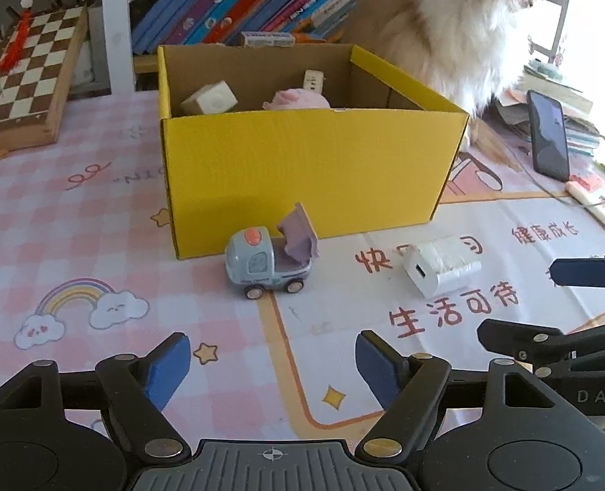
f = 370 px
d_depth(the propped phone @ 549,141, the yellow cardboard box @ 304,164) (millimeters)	251
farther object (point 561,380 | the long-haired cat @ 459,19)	long-haired cat @ 459,19
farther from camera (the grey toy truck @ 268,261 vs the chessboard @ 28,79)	chessboard
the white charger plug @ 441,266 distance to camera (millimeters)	269
